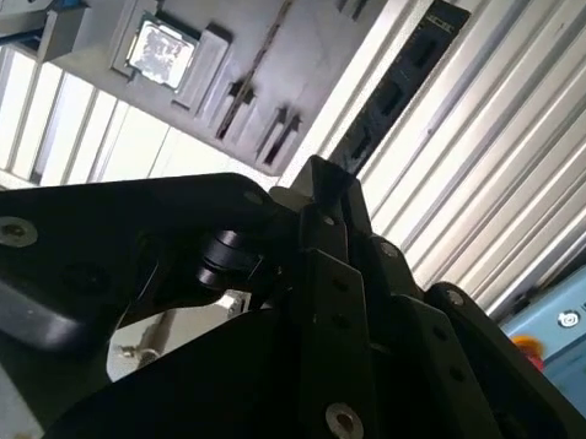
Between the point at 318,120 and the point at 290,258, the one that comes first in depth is the point at 290,258.
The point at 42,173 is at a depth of 371 mm.
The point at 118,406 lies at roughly 62 mm from the camera.
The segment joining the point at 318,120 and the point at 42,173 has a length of 213 mm.
